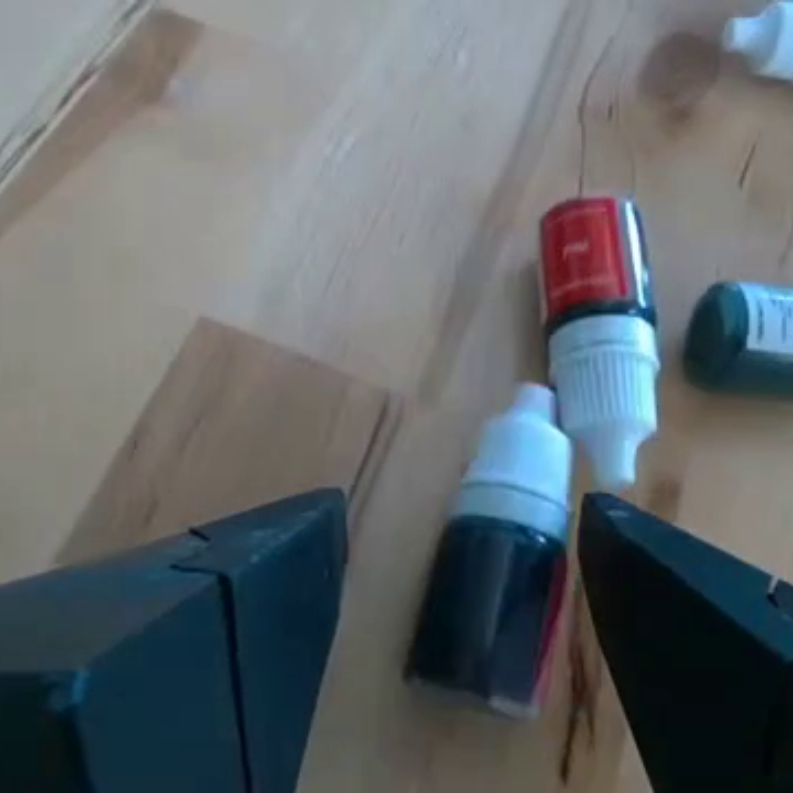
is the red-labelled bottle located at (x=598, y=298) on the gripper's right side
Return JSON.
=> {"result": true}
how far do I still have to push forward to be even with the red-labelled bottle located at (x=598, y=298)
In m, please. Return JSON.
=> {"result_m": 0.018}
